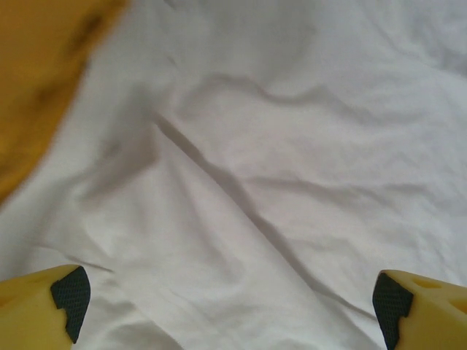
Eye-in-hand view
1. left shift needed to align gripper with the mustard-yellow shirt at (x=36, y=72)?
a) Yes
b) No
a
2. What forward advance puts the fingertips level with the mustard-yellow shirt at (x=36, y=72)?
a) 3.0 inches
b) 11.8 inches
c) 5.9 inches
a
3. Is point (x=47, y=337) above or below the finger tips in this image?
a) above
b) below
b
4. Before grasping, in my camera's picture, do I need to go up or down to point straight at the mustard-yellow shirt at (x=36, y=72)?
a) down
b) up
b
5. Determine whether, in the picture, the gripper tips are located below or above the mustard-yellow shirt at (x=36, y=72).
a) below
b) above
a
